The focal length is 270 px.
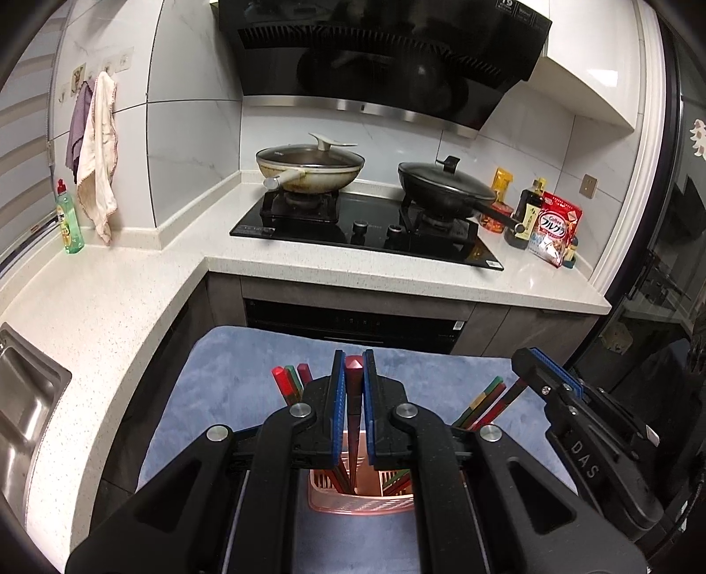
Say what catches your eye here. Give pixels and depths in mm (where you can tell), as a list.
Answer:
- sink [27, 406]
- black lidded pan [446, 186]: 660 mm
- white worktop [133, 300]: 395 mm
- pale lidded pan [309, 166]: 624 mm
- hob [366, 230]: 699 mm
- pink basket [353, 501]: 189 mm

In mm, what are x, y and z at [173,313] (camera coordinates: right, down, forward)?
(-342, 51, 432)

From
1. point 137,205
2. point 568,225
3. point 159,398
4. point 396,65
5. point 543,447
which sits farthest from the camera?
point 568,225

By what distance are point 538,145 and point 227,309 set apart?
1.376 metres

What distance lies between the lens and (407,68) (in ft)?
2.105

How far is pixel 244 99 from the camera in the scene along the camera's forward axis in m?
0.770

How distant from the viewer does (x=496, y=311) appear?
67.5 cm

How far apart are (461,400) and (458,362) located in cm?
9.0

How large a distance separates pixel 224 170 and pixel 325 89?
0.462 meters

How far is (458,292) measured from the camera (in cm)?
61.7

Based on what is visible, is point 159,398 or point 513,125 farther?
point 513,125

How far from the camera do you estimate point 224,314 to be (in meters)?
0.668

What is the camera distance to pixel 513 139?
892mm

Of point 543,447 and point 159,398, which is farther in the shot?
point 159,398

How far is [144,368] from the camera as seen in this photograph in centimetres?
33.3

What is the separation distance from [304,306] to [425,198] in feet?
1.461

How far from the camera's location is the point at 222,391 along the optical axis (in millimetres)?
363

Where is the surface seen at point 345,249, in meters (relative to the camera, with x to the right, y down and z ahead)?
(-0.021, -0.090, 0.657)
